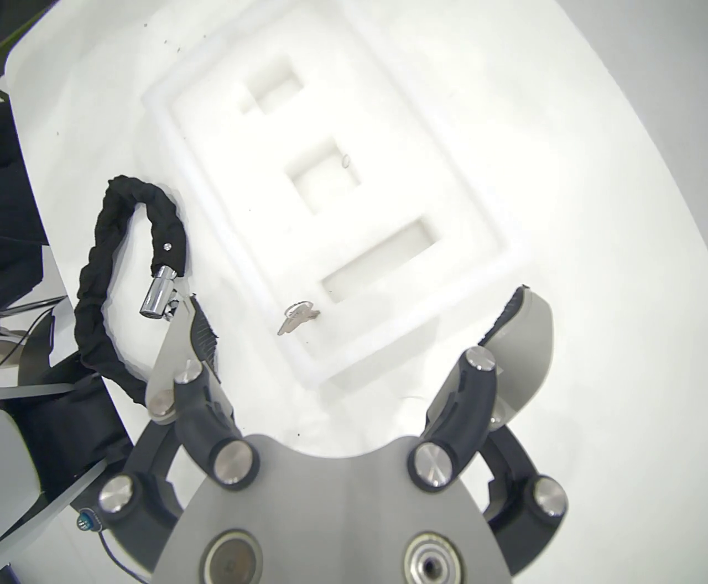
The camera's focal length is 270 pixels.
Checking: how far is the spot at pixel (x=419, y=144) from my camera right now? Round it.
21 centimetres

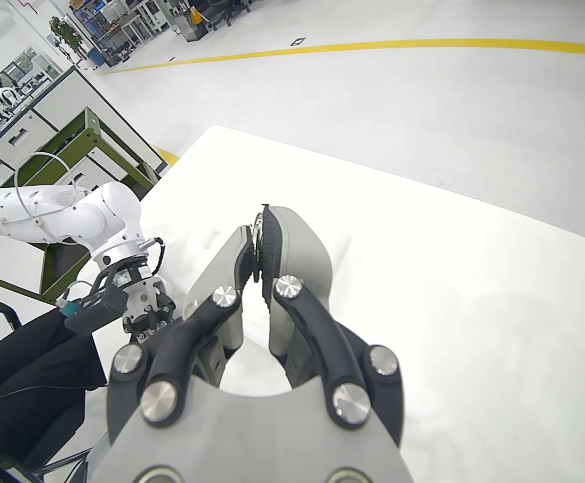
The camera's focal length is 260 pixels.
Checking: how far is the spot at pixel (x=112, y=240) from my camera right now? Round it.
36 centimetres

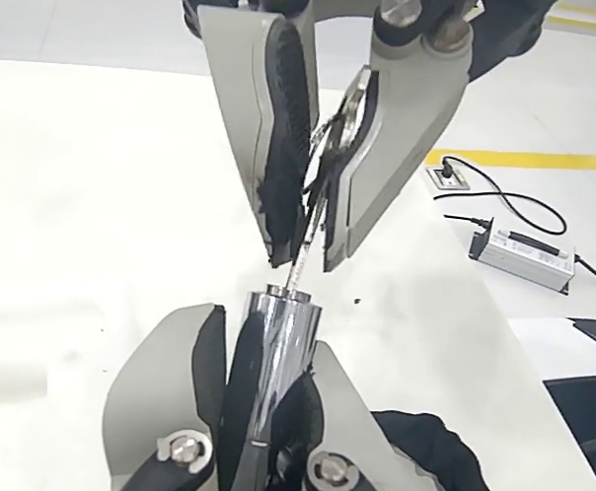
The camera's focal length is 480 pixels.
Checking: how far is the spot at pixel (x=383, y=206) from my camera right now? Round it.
11 centimetres

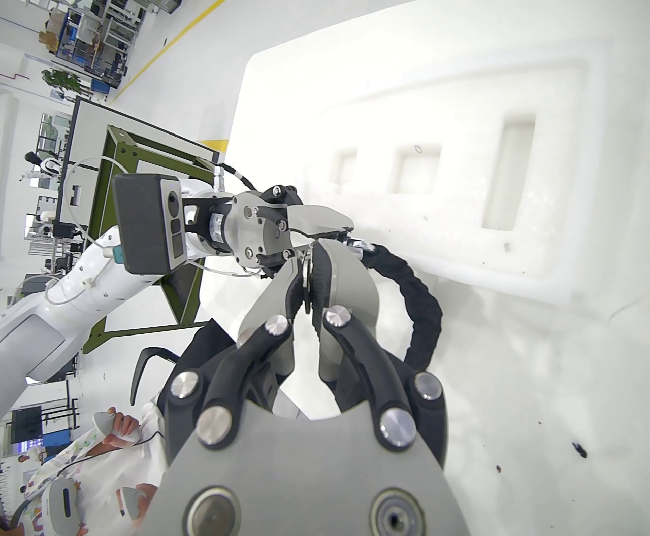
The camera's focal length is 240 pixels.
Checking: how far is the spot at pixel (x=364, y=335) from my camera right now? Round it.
8 centimetres

